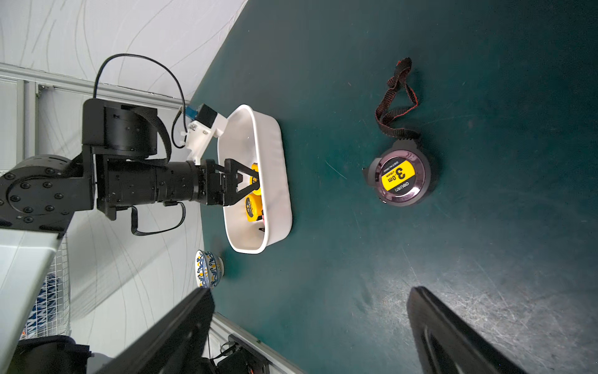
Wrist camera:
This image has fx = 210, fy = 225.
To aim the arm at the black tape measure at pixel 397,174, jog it 8.9cm to the right and 0.1cm up.
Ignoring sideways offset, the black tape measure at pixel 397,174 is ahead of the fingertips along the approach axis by 12.8cm.
